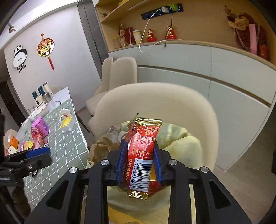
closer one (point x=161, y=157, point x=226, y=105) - point x=161, y=157
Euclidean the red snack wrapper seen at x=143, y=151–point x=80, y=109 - 245.1 cm
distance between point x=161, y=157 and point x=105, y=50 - 162.6 cm
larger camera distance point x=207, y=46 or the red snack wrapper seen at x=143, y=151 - point x=207, y=46
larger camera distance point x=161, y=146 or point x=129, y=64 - point x=129, y=64
